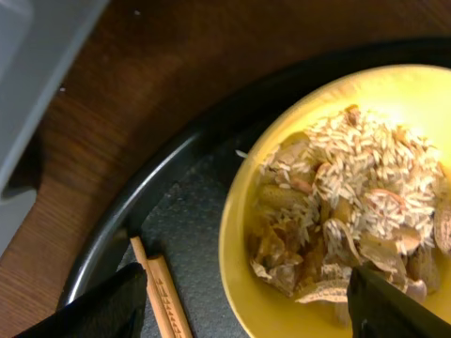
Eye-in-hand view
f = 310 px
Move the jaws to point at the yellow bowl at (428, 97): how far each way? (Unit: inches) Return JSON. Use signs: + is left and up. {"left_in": -2.7, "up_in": 1.9}
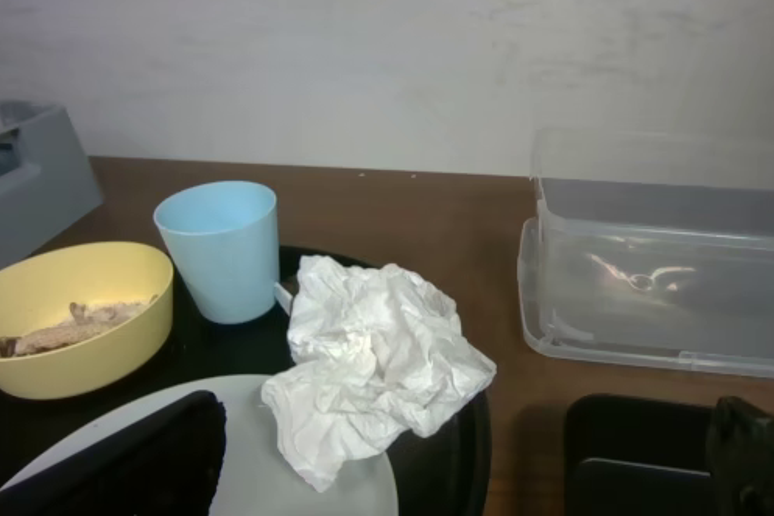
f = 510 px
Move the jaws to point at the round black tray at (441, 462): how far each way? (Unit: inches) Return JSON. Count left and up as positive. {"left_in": 0.5, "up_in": -5.9}
